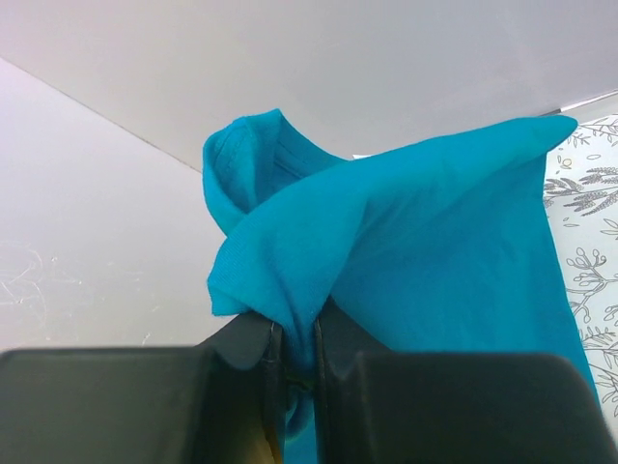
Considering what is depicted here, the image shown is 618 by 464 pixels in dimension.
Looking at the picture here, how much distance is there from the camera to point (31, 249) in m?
0.34

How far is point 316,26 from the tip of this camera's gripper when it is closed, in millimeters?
220

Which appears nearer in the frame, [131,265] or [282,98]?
[282,98]

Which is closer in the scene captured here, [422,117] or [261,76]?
[261,76]

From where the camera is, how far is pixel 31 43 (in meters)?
0.33

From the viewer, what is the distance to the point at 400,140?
0.40 m

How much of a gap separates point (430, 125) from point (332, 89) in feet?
0.34

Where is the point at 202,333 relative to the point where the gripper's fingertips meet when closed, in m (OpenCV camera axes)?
(-0.119, 0.100, 0.310)

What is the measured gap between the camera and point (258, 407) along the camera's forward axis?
63mm

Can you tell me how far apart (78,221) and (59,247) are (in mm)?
32

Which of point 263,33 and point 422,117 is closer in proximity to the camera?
point 263,33

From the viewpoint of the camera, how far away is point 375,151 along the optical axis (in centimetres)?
41.7

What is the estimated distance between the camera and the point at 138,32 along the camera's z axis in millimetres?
305

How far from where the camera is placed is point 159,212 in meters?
0.45

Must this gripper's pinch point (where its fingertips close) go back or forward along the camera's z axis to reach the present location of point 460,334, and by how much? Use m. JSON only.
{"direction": "forward", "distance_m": 0.062}

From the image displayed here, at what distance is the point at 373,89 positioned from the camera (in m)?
0.33

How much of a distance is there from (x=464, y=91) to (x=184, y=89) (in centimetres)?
25.6

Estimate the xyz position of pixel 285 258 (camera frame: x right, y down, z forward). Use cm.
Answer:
(-0.5, 0.6, 10.7)

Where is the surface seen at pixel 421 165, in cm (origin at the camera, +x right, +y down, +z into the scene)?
(5.8, -3.4, 18.4)

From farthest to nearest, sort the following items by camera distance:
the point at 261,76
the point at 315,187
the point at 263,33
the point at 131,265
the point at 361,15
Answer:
1. the point at 131,265
2. the point at 261,76
3. the point at 263,33
4. the point at 361,15
5. the point at 315,187

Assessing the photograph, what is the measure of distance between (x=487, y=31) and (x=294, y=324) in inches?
10.89

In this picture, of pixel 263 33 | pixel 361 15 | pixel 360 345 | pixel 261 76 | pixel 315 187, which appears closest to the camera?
pixel 360 345

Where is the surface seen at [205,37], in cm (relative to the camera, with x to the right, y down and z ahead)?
(-7.7, -15.9, 30.2)

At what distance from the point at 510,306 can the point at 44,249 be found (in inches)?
15.25

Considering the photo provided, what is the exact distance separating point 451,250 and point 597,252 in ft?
0.39

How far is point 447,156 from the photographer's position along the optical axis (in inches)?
7.84

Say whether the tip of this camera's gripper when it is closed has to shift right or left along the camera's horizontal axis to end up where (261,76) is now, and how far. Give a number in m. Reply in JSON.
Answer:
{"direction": "left", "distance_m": 0.034}
